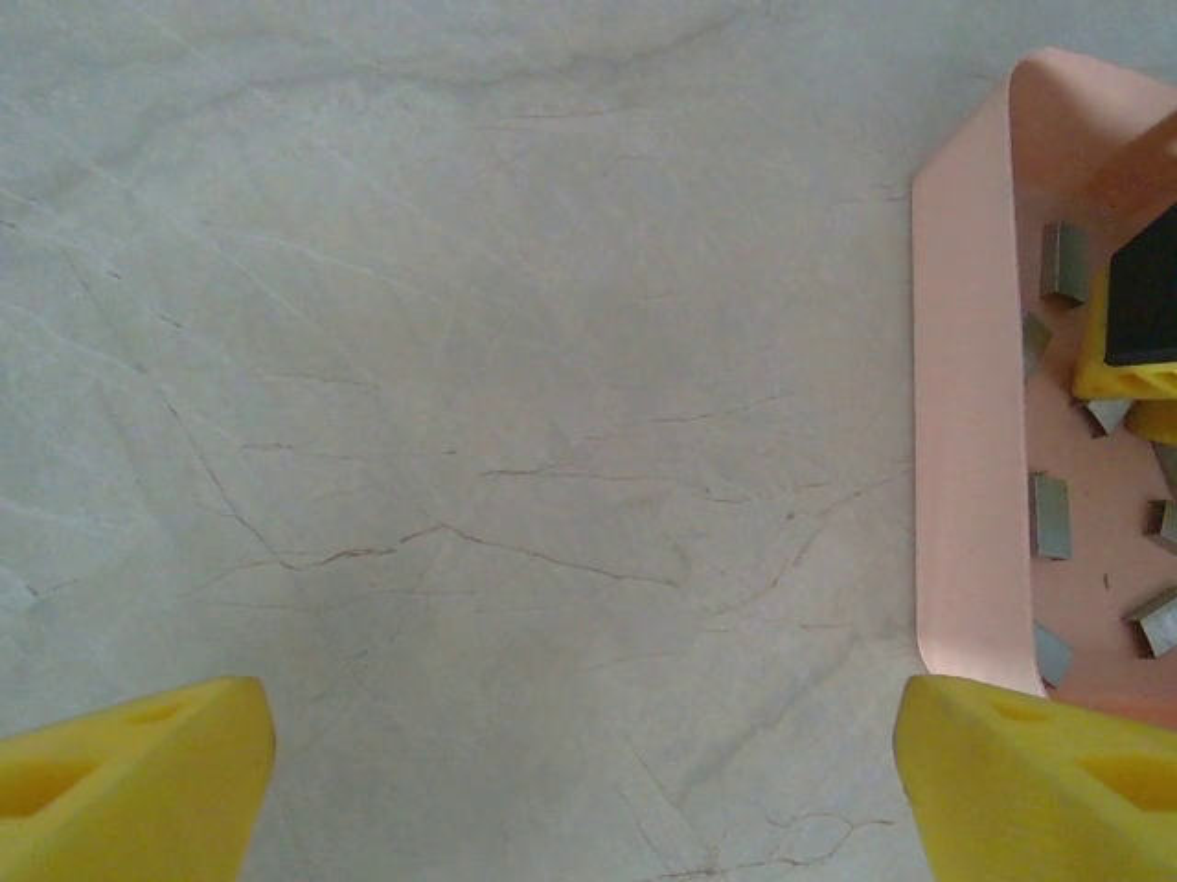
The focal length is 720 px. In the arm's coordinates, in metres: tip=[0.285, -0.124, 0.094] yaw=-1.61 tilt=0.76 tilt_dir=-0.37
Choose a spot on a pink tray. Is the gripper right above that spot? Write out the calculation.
Pink tray: at (1073, 142)
Going straight down, the gripper lands at: (482, 679)
Offset right in the image ≈ 0.176 m
Offset up in the image ≈ 0.158 m
Image right, in the arm's axes = (cos(yaw), sin(yaw)) = (cos(-1.61), sin(-1.61)) = (-0.039, -0.999)
Image up, in the arm's axes = (-sin(yaw), cos(yaw)) = (0.999, -0.039)
Move = offset right × image right + offset up × image up = 0.176 × (-0.039, -0.999) + 0.158 × (0.999, -0.039) = (0.151, -0.182) m
New position = tip + move = (0.285, -0.124) + (0.151, -0.182) = (0.436, -0.306) m
Length of the move = √(0.151² + (-0.182)²) = 0.236 m
Lined up (within 0.02 m)? 0.236 ≥ 0.02, so no
